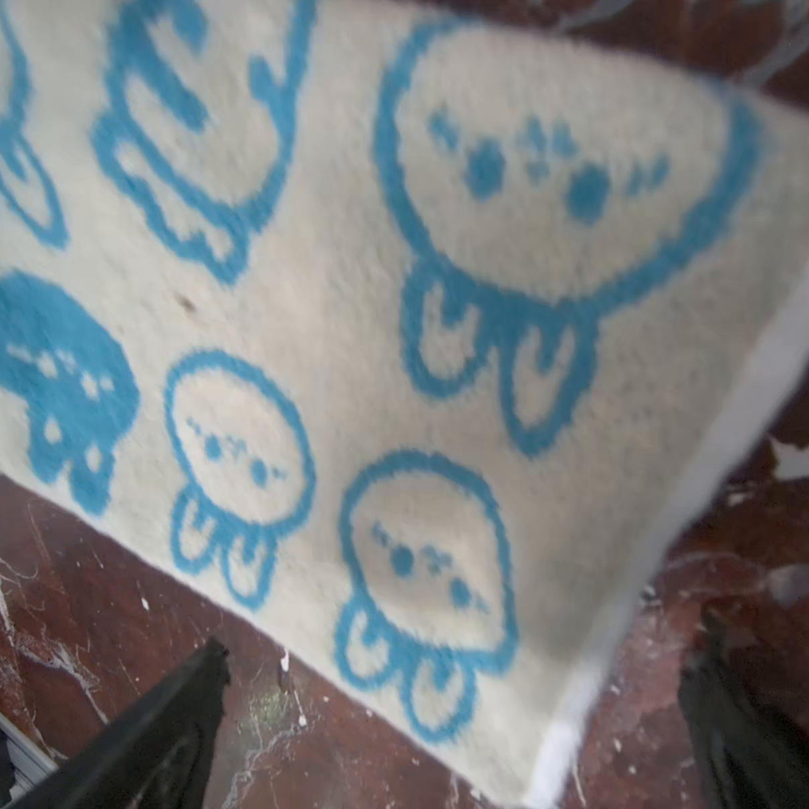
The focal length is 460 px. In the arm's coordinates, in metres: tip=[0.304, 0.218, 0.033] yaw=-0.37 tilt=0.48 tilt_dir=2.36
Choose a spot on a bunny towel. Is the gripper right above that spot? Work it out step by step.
Bunny towel: at (379, 296)
Spot straight below the gripper: (472, 611)
Gap right in the picture ≈ -0.020 m
Gap up in the picture ≈ 0.070 m
Picture right, in the arm's axes = (cos(yaw), sin(yaw)) = (cos(-0.37), sin(-0.37)) = (0.932, -0.362)
Picture up, in the arm's axes = (-sin(yaw), cos(yaw)) = (0.362, 0.932)
Move = gap right · picture right + gap up · picture up = -0.020 · (0.932, -0.362) + 0.070 · (0.362, 0.932) = (0.007, 0.072) m
Target = tip + move = (0.304, 0.218) + (0.007, 0.072) = (0.311, 0.290) m
Length of the move = √(0.007² + 0.072²) = 0.072 m
Lined up (within 0.02 m)? 0.072 ≥ 0.02, so no
